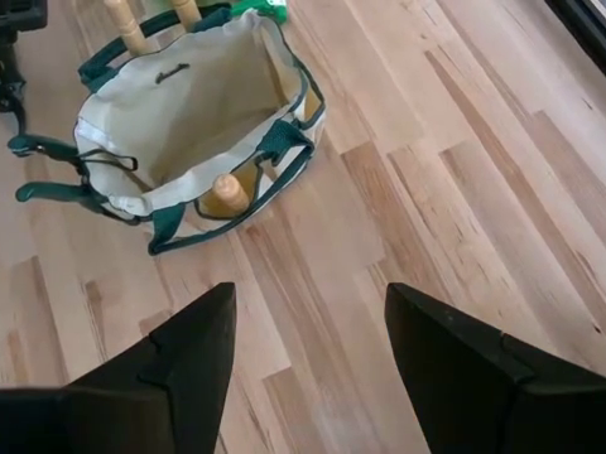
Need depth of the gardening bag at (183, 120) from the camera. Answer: 40.3 cm.
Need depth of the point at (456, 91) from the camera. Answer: 44.4 cm.
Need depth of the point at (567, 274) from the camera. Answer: 38.9 cm.
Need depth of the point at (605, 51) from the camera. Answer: 42.3 cm.
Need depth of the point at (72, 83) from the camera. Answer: 49.9 cm.
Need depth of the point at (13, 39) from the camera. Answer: 42.6 cm.
